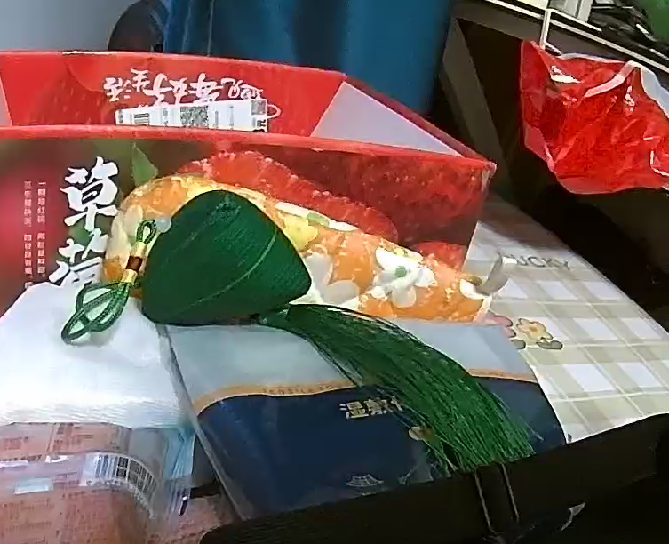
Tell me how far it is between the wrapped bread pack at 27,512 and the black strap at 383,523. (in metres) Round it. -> 0.11 metres.
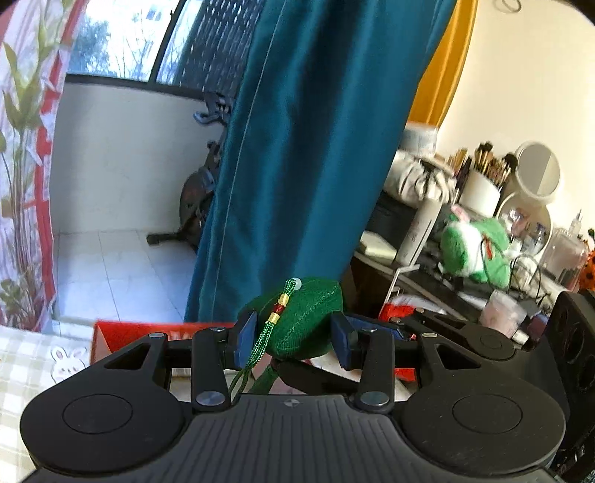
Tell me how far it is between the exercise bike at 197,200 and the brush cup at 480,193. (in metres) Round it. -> 1.47 metres.
